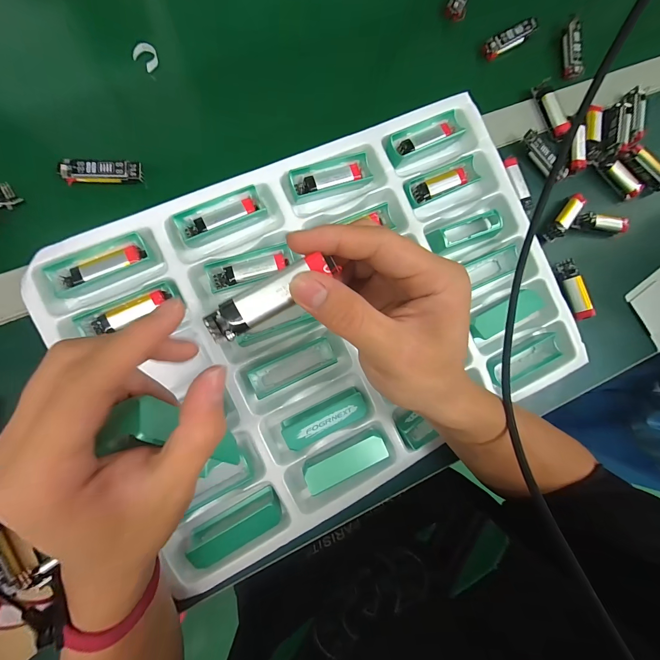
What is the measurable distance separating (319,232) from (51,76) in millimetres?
971

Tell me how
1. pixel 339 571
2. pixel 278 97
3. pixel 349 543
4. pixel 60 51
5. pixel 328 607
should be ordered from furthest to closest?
1. pixel 278 97
2. pixel 60 51
3. pixel 349 543
4. pixel 339 571
5. pixel 328 607

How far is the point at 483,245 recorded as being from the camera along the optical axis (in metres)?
0.33

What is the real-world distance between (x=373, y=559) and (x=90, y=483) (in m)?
0.23

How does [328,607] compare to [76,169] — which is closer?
[328,607]

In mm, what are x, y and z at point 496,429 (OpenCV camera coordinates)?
(114, 68, 210)

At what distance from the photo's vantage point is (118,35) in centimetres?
75.0

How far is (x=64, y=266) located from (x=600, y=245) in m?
0.57

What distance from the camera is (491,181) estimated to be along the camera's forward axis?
1.059 feet

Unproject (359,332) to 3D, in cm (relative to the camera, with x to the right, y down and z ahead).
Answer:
(1.3, 0.1, 13.7)

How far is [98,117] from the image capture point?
80.1 centimetres

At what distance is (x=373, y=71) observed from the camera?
833mm

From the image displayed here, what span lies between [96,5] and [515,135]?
3.083ft

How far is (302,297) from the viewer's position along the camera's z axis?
0.14 meters

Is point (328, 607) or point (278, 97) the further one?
point (278, 97)

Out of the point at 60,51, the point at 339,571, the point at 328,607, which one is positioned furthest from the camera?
the point at 60,51

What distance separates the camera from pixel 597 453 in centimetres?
56.7

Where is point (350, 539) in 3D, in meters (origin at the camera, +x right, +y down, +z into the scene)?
(0.020, 0.209, 0.306)

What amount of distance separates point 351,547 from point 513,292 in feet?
0.88

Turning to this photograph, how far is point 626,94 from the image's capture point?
0.36 metres

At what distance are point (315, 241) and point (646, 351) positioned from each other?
0.46m

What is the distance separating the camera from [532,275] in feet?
1.07
